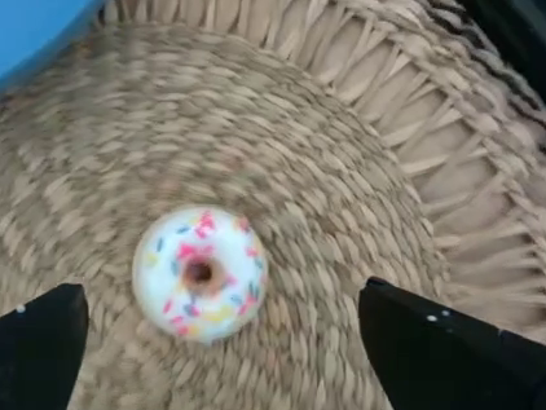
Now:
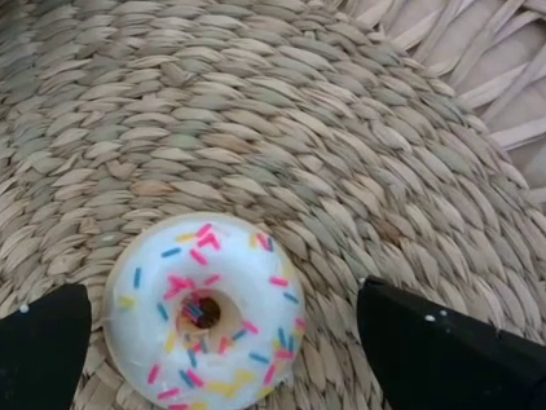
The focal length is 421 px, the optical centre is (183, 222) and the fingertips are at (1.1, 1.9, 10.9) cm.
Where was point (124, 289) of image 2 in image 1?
[150, 253]
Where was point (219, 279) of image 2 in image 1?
[212, 250]
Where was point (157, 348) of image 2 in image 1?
[169, 292]
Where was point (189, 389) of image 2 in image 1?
[189, 318]
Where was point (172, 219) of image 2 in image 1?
[182, 209]
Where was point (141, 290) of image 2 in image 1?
[163, 254]
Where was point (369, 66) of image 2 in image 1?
[323, 112]
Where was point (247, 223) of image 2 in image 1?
[233, 214]
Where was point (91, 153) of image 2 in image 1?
[126, 159]
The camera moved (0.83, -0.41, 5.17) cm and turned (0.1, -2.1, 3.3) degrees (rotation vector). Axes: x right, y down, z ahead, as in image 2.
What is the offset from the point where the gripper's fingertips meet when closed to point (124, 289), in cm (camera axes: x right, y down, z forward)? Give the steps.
Same point in image 1: (150, 253)
Lens distortion: small
With the camera's turn undone = (150, 253) rotated by (-0.1, 2.1, -3.3) degrees = (167, 255)
Shift in x = 167 − 124 = 43 px
Pixels from centre = 167 − 183 = -16 px
Depth = (focal length × move right − pixels from centre × move ahead) ÷ shift = (421 × 0.83 − (-16) × 5.17) ÷ 43 = (349.43 − (-82.72)) ÷ 43 = 432.15 ÷ 43 = 10.0 cm
Right of the camera = (x − centre x) × depth ÷ focal length = (124 − 183) × 10.0 ÷ 421 = -1.4 cm
Down from the camera = (y − centre y) × depth ÷ focal length = (289 − 222) × 10.0 ÷ 421 = 1.6 cm
From the fingertips = (right, down, depth) − fingertips = (-1.4, 1.6, 10.0) − (1.1, 1.9, 10.9) = (-2.5, -0.3, -0.9) cm
Is that point where the fingertips would close? maybe
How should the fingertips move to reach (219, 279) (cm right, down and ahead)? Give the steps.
Same point in image 1: (212, 250)
Lens distortion: small
With the camera's turn undone = (212, 250) rotated by (-0.1, 2.1, -3.3) degrees = (229, 249)
Shift in y = 249 − 279 = -30 px
Pixels from centre = 249 − 222 = 27 px
Depth = (focal length × move down − pixels from centre × move ahead) ÷ shift = (421 × (-0.41) − 27 × 5.17) ÷ (-30) = (-172.61 − 139.59) ÷ (-30) = -312.2 ÷ (-30) = 10.4 cm
Right of the camera = (x − centre x) × depth ÷ focal length = (219 − 183) × 10.4 ÷ 421 = 0.9 cm
Down from the camera = (y − centre y) × depth ÷ focal length = (279 − 222) × 10.4 ÷ 421 = 1.4 cm
From the fingertips = (right, down, depth) − fingertips = (0.9, 1.4, 10.4) − (1.1, 1.9, 10.9) = (-0.2, -0.5, -0.5) cm
Is that point where the fingertips would close? yes
